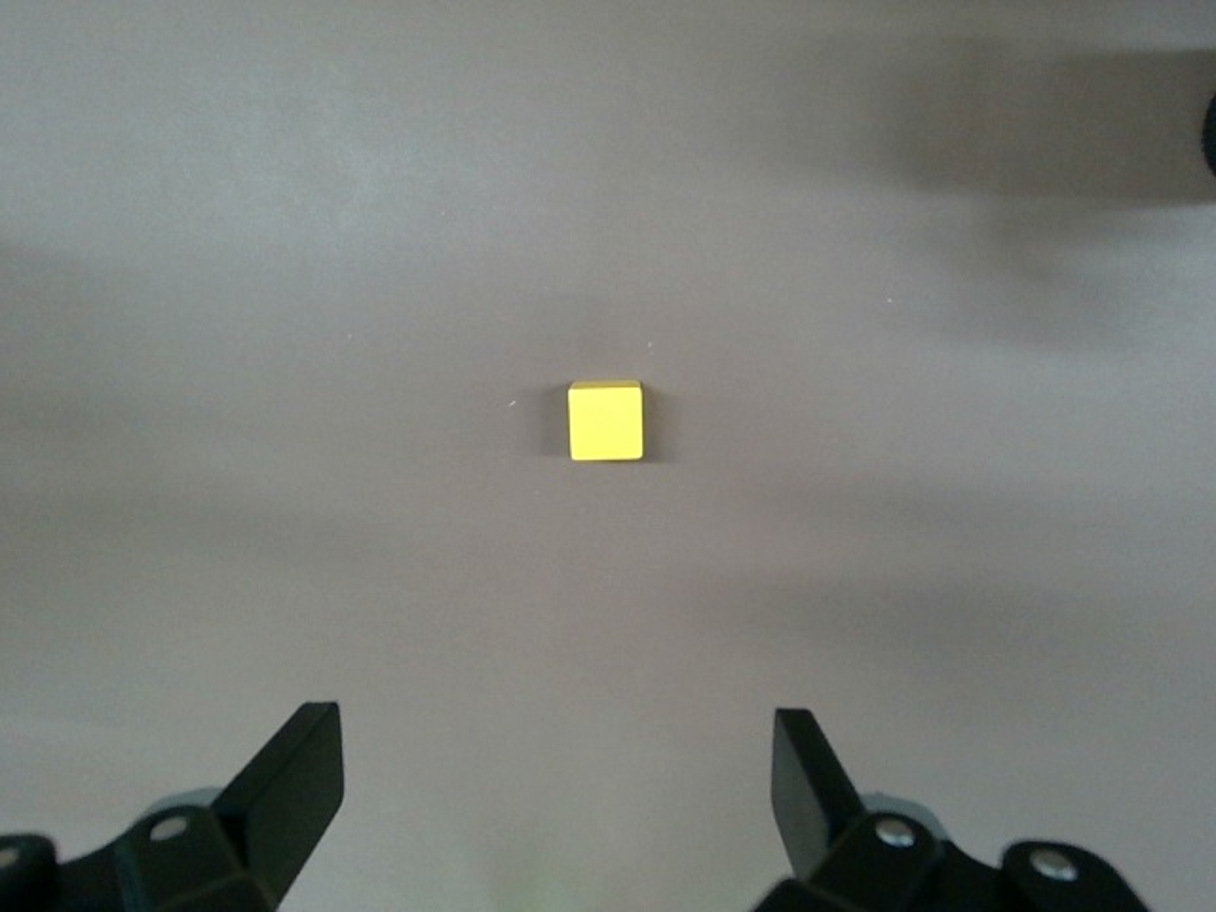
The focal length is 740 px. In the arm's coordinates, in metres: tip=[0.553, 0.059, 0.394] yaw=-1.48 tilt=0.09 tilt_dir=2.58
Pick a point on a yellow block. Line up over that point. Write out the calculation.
Yellow block: at (605, 407)
Going straight down, the gripper lands at: (618, 452)
Offset right in the image: about -0.009 m
Offset up in the image: about 0.031 m
Image right, in the arm's axes = (cos(yaw), sin(yaw)) = (cos(-1.48), sin(-1.48)) = (0.091, -0.996)
Image up, in the arm's axes = (-sin(yaw), cos(yaw)) = (0.996, 0.091)
Move = offset right * image right + offset up * image up = -0.009 * (0.091, -0.996) + 0.031 * (0.996, 0.091) = (0.030, 0.012) m
New position = tip + move = (0.553, 0.059) + (0.030, 0.012) = (0.583, 0.071) m
Distance to move = sqrt(0.030^2 + 0.012^2) = 0.032 m
Lined up before moving (within 0.02 m)? 0.032 >= 0.02, so no
